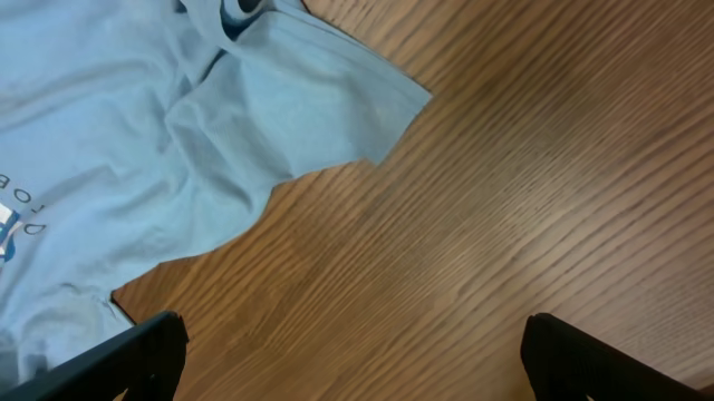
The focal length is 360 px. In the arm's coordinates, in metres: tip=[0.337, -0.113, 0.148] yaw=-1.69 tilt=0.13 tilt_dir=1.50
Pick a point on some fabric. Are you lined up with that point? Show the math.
Fabric: pixel (180, 104)
Spot straight below the gripper: (386, 157)
Offset right in the picture ≈ -0.137 m
Offset up in the picture ≈ 0.028 m
Picture right, in the arm's axes = (cos(yaw), sin(yaw)) = (cos(-1.69), sin(-1.69)) = (-0.119, -0.993)
Picture up, in the arm's axes = (-sin(yaw), cos(yaw)) = (0.993, -0.119)
Move = offset right · picture right + offset up · picture up = -0.137 · (-0.119, -0.993) + 0.028 · (0.993, -0.119) = (0.044, 0.133) m
Target = tip + move = (0.337, -0.113) + (0.044, 0.133) = (0.381, 0.020) m
Length of the move = √(0.044² + 0.133²) = 0.140 m
Lined up (within 0.02 m)? 0.140 ≥ 0.02, so no
